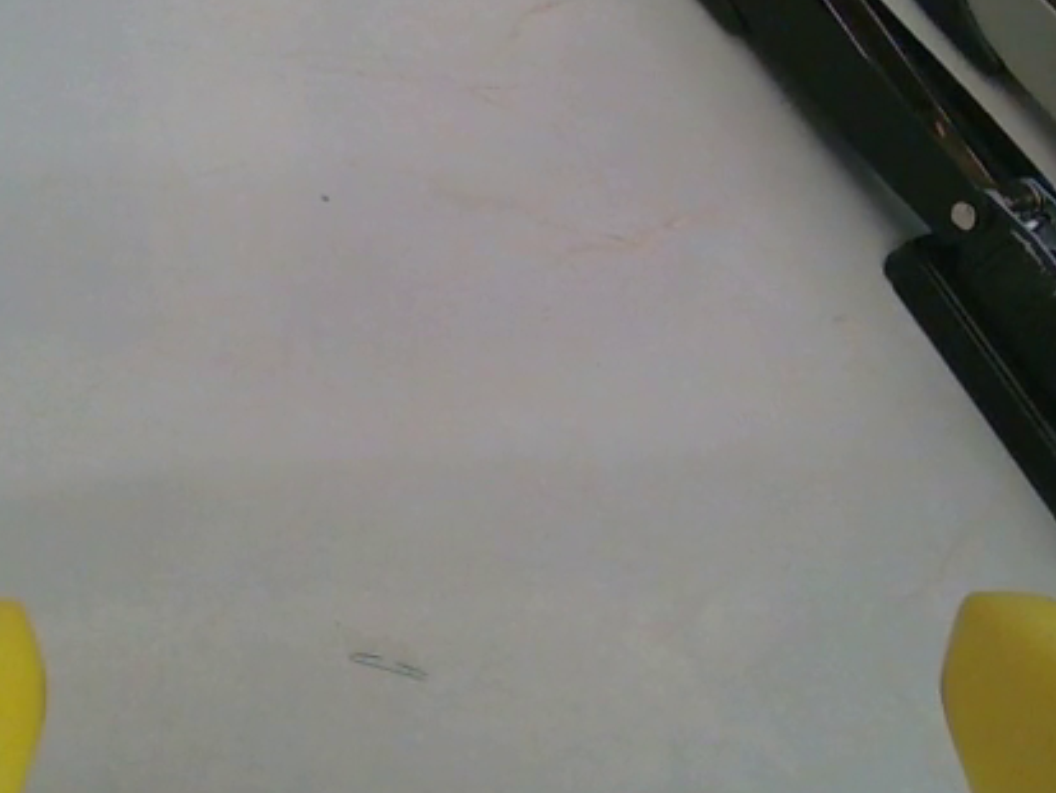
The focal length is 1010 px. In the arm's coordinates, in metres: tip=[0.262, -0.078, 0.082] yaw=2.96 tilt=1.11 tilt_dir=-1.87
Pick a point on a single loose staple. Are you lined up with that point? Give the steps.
Single loose staple: pixel (386, 664)
Where the gripper would land if lowered straight down: (387, 791)
Gap right in the image ~ -0.001 m
Gap up in the image ~ 0.018 m
Image right, in the arm's axes = (cos(yaw), sin(yaw)) = (cos(2.96), sin(2.96)) = (-0.984, 0.181)
Image up, in the arm's axes = (-sin(yaw), cos(yaw)) = (-0.181, -0.984)
Move = gap right * image right + gap up * image up = -0.001 * (-0.984, 0.181) + 0.018 * (-0.181, -0.984) = (-0.002, -0.018) m
New position = tip + move = (0.262, -0.078) + (-0.002, -0.018) = (0.260, -0.096) m
Length of the move = sqrt((-0.002)**2 + (-0.018)**2) = 0.018 m
Lined up (within 0.02 m)? 0.018 < 0.02, so yes
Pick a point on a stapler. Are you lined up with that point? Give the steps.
Stapler: pixel (820, 21)
Where the gripper would land if lowered straight down: (387, 791)
Gap right in the image ~ 0.094 m
Gap up in the image ~ 0.168 m
Image right, in the arm's axes = (cos(yaw), sin(yaw)) = (cos(2.96), sin(2.96)) = (-0.984, 0.181)
Image up, in the arm's axes = (-sin(yaw), cos(yaw)) = (-0.181, -0.984)
Move = gap right * image right + gap up * image up = 0.094 * (-0.984, 0.181) + 0.168 * (-0.181, -0.984) = (-0.123, -0.148) m
New position = tip + move = (0.262, -0.078) + (-0.123, -0.148) = (0.139, -0.226) m
Length of the move = sqrt((-0.123)**2 + (-0.148)**2) = 0.192 m
Lined up (within 0.02 m)? 0.192 >= 0.02, so no
